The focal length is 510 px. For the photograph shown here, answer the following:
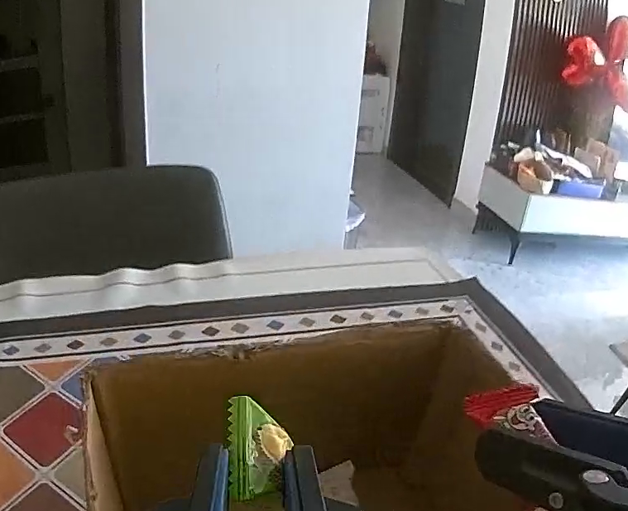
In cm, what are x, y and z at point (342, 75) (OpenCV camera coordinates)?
(8.9, -50.3, 136.4)

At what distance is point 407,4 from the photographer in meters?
3.112

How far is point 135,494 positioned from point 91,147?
4.366 feet

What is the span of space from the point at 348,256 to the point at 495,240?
6.989ft

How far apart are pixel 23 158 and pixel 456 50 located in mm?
2739

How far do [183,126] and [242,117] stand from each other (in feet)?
0.526

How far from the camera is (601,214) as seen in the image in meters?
2.380

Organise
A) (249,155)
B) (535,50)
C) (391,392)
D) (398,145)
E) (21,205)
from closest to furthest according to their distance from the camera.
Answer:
(391,392), (21,205), (249,155), (535,50), (398,145)

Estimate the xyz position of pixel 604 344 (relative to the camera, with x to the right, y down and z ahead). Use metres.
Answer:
(1.238, 0.327, 1.881)

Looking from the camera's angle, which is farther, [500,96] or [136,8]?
[500,96]

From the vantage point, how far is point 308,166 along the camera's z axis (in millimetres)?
1463

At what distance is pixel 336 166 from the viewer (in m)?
1.495

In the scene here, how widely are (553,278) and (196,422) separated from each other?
238.9 cm

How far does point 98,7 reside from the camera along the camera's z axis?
1.180 m

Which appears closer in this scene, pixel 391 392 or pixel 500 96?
pixel 391 392

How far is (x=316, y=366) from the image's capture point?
0.963 ft

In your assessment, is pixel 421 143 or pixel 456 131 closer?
pixel 456 131

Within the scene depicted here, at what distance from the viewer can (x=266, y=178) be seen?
1439mm

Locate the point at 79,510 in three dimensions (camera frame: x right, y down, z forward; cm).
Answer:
(-17.2, 18.6, 31.3)

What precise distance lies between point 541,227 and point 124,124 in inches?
75.39

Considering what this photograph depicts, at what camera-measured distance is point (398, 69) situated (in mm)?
3368

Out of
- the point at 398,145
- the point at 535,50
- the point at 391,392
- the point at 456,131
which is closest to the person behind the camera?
the point at 391,392

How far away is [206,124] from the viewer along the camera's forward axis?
1305mm
